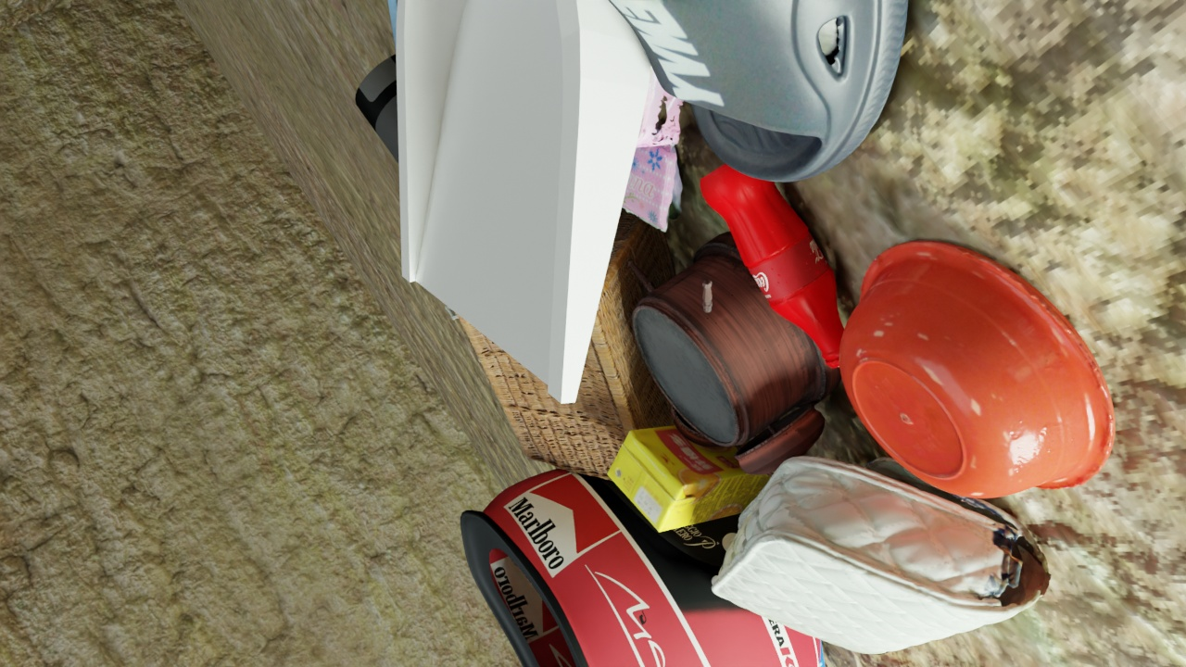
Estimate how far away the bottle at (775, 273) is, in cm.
43.4
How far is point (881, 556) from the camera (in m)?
0.461
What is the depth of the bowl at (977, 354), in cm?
37.6
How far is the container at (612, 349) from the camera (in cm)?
60.7
